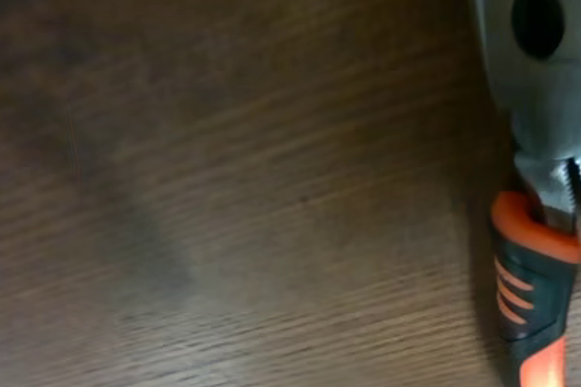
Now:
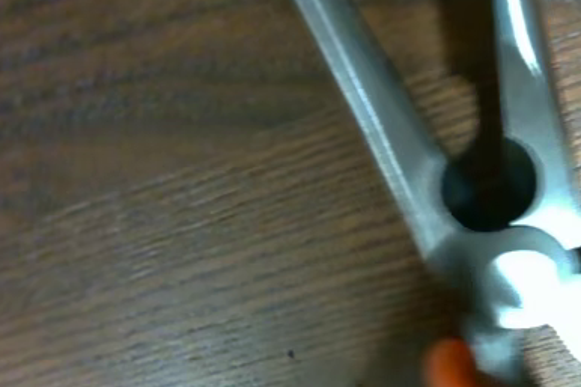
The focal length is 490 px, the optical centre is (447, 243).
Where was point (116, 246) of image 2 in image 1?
[141, 98]
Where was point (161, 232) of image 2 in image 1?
[181, 83]
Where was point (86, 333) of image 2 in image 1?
[120, 185]
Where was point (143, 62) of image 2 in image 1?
out of view
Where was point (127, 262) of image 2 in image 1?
[152, 114]
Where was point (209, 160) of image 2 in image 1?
[222, 9]
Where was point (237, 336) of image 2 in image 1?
[255, 184]
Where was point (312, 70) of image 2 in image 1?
out of view
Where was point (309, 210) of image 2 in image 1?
[315, 58]
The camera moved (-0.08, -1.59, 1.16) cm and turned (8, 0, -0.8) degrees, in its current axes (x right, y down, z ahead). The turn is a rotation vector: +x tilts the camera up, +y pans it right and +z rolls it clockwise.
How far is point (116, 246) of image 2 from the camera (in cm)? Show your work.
Match in image 1: (141, 98)
Lens distortion: small
Without the rotation = (141, 98) rotated by (-8, 0, 0.8) degrees = (152, 166)
Parallax in y = 166 - 246 = -80 px
Pixels from centre = 166 - 243 = -77 px
Depth = (focal length * move down - pixels from centre * move ahead) / parallax = (490 * (-1.59) - (-77) * 1.16) / (-80) = (-779.1 - (-89.32)) / (-80) = -689.78 / (-80) = 8.6 cm
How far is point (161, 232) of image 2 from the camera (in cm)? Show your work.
Match in image 1: (181, 83)
Lens distortion: small
Without the rotation = (181, 83) rotated by (-8, 0, 0.8) degrees = (192, 152)
Parallax in y = 152 - 232 = -80 px
Pixels from centre = 152 - 243 = -91 px
Depth = (focal length * move down - pixels from centre * move ahead) / parallax = (490 * (-1.59) - (-91) * 1.16) / (-80) = (-779.1 - (-105.56)) / (-80) = -673.54 / (-80) = 8.4 cm
